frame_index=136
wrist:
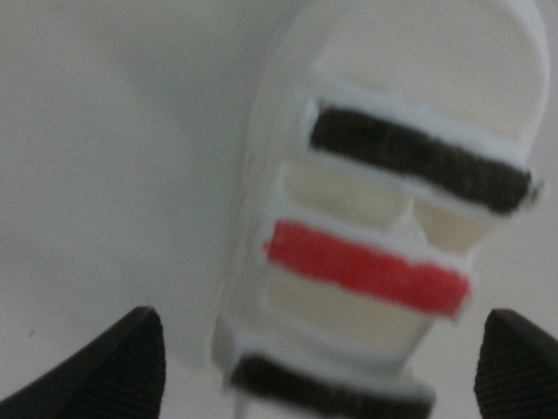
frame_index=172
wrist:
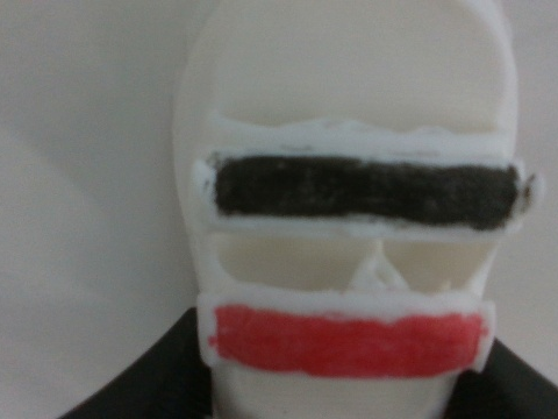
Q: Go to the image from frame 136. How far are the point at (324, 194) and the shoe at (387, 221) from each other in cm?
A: About 1.4 cm.
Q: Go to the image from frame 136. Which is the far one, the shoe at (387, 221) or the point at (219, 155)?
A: The point at (219, 155).
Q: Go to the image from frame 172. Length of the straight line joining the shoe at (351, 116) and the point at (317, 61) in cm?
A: About 1.2 cm.
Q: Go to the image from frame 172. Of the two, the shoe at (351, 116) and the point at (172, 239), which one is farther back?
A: The point at (172, 239).
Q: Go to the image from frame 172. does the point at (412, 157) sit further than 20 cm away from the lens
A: Nope.
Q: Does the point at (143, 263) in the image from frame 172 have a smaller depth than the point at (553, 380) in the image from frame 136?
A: Nope.
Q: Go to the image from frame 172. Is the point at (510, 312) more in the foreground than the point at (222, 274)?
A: Nope.
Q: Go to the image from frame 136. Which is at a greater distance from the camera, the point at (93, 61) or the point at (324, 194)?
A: The point at (93, 61).
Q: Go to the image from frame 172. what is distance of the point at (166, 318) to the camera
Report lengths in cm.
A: About 14.6 cm.
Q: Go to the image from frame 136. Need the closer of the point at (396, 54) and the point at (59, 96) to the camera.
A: The point at (396, 54).
